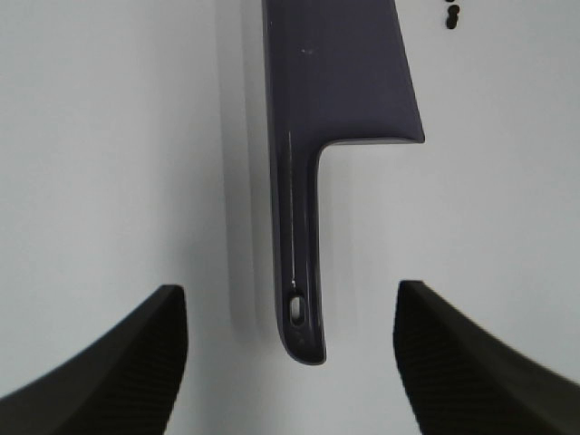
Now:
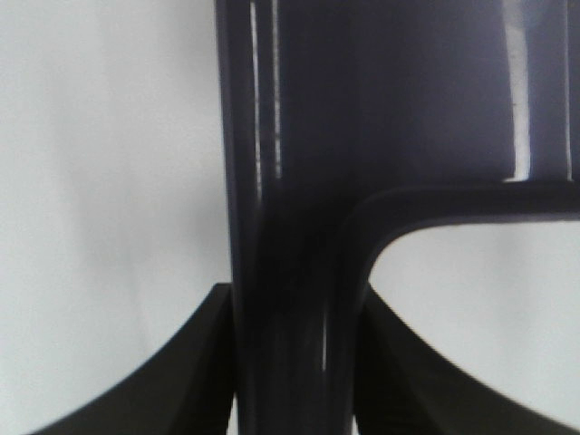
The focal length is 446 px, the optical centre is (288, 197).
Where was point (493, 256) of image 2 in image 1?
[394, 170]
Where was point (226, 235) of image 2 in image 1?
[249, 148]
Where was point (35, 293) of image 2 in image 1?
[138, 176]
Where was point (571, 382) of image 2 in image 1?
[445, 252]
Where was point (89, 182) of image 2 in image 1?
[177, 113]
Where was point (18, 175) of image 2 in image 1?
[138, 106]
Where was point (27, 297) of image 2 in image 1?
[133, 179]
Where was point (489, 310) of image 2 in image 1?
[395, 203]
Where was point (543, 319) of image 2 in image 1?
[424, 210]
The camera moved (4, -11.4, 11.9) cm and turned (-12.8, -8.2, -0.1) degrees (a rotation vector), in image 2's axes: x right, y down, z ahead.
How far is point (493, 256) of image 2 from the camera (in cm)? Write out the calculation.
Match in image 1: (394, 170)
Lens distortion: small
Without the rotation = (394, 170) rotated by (12.8, 8.2, 0.1) degrees = (471, 63)
Parallax in y = 63 - 256 = -193 px
Pixels from centre = 63 - 197 = -134 px
Depth = (focal length * move down - pixels from centre * move ahead) / parallax = (446 * (-11.4) - (-134) * 11.9) / (-193) = (-5084.4 - (-1594.6)) / (-193) = -3489.8 / (-193) = 18.1 cm
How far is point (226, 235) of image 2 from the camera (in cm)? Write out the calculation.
Match in image 1: (249, 148)
Lens distortion: small
Without the rotation = (249, 148) rotated by (12.8, 8.2, 0.1) degrees = (313, 43)
Parallax in y = 43 - 235 = -192 px
Pixels from centre = 43 - 197 = -154 px
Depth = (focal length * move down - pixels from centre * move ahead) / parallax = (446 * (-11.4) - (-154) * 11.9) / (-192) = (-5084.4 - (-1832.6)) / (-192) = -3251.8 / (-192) = 16.9 cm
